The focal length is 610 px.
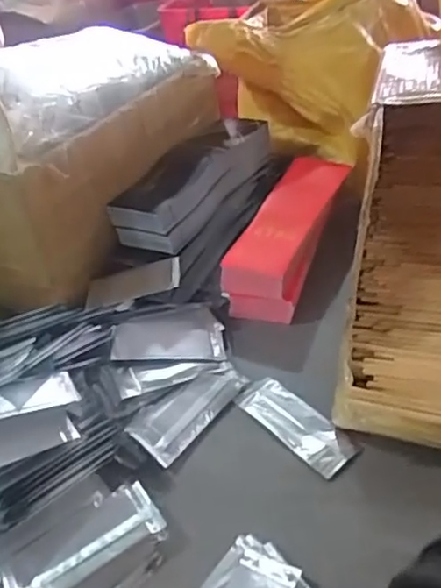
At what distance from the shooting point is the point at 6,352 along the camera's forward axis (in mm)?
614

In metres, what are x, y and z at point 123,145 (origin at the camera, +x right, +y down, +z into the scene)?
(-0.120, -0.183, 0.730)

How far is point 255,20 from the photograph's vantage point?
3.580 ft

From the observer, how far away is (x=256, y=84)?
941mm

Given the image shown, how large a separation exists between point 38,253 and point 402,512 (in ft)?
1.501

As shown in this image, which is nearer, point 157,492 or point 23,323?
point 157,492

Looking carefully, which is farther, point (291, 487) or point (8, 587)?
point (291, 487)

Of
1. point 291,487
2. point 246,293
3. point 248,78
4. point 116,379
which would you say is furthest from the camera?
point 248,78

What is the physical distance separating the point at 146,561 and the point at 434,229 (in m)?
0.452

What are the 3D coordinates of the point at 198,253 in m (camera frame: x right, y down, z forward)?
(-0.028, -0.052, 0.765)

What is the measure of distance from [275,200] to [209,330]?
21.5 centimetres

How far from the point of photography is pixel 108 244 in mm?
742

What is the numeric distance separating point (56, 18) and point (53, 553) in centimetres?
182.2

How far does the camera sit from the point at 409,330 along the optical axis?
61.0 centimetres

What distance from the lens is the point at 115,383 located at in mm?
616

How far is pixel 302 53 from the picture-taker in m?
0.897

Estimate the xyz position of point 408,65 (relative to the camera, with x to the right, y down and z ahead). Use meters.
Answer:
(0.224, -0.274, 0.708)

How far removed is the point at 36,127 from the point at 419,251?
448 mm

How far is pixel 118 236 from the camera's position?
2.459 feet

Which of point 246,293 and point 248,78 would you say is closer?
point 246,293

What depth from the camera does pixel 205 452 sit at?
0.573 m

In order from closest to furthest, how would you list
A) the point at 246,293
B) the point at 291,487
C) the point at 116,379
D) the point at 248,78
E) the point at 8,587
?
1. the point at 8,587
2. the point at 291,487
3. the point at 116,379
4. the point at 246,293
5. the point at 248,78

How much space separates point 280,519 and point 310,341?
0.678 feet
